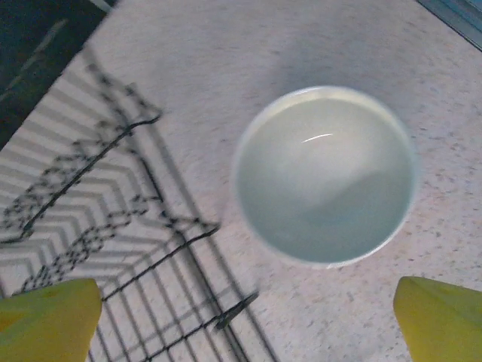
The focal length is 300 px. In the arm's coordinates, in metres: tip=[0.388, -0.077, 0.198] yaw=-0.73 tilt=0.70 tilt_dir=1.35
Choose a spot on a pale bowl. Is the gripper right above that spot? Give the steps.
Pale bowl: at (326, 175)
Going straight down, the gripper lands at: (306, 259)
Gap right in the picture ≈ 0.004 m
Gap up in the picture ≈ 0.066 m
Picture right, in the arm's axes = (cos(yaw), sin(yaw)) = (cos(-0.73), sin(-0.73)) = (0.745, -0.667)
Picture up, in the arm's axes = (-sin(yaw), cos(yaw)) = (0.667, 0.745)
Move = gap right * picture right + gap up * picture up = 0.004 * (0.745, -0.667) + 0.066 * (0.667, 0.745) = (0.047, 0.047) m
New position = tip + move = (0.388, -0.077) + (0.047, 0.047) = (0.435, -0.030) m
Distance to move = sqrt(0.047^2 + 0.047^2) = 0.066 m
Lined up (within 0.02 m)? 0.066 >= 0.02, so no
